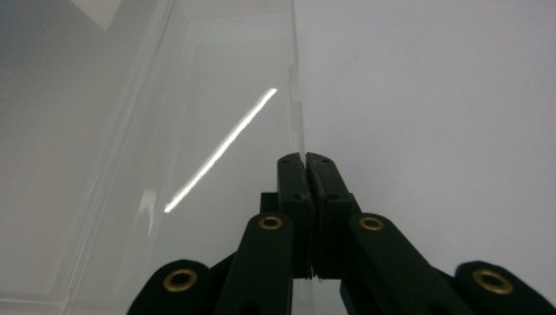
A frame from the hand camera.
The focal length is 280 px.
Point column 527, row 198 appears at a camera distance of 0.14 m.
The straight-line distance between point column 458, row 66 and point column 411, row 67 is 0.03 m.
Point column 458, row 66 sits 0.19 m from the camera.
The picture puts point column 434, row 219 at a depth of 0.14 m.
In terms of distance to the camera, between point column 390, row 173 and point column 207, row 88 the larger belongs to point column 207, row 88.
Point column 255, row 109 is at a depth of 0.20 m.
Measured in 3D, the distance from point column 207, row 88 to point column 255, row 109 is 0.05 m.
Point column 411, row 67 is at a depth of 0.19 m.
